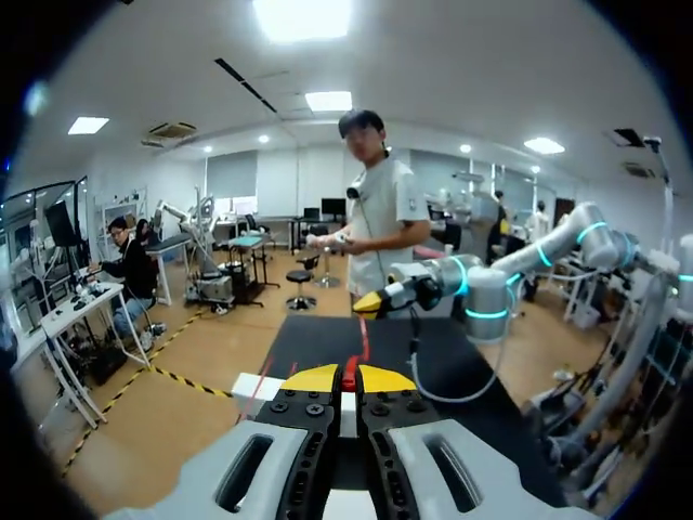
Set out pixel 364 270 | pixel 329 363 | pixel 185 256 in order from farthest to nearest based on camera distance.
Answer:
1. pixel 185 256
2. pixel 364 270
3. pixel 329 363

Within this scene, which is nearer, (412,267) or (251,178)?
(412,267)

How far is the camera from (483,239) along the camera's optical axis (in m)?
2.27

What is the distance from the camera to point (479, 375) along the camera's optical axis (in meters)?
0.55

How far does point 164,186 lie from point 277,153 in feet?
8.80

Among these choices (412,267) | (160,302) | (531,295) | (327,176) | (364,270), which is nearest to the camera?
(412,267)

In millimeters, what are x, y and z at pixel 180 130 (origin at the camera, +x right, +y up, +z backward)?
(-2818, 2257, -2458)

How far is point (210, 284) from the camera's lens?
7.377 feet

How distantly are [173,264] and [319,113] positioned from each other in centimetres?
402.4

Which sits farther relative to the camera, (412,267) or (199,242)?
(199,242)

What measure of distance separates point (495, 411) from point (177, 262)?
5.37 metres

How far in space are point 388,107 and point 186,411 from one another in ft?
13.09

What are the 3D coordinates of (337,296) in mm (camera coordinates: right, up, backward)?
(-180, -357, -2848)

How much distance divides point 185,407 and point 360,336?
1340 millimetres

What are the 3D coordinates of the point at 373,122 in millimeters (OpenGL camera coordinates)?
(79, 535, -726)

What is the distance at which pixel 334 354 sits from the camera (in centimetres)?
66.5

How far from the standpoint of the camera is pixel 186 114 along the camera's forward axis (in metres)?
2.00

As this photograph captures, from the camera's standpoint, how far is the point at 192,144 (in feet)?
10.17

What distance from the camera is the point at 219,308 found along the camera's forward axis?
223.7 cm

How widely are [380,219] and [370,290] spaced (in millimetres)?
318

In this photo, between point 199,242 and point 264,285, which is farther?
point 264,285

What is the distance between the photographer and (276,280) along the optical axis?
126.46 inches

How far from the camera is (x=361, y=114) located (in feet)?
2.29
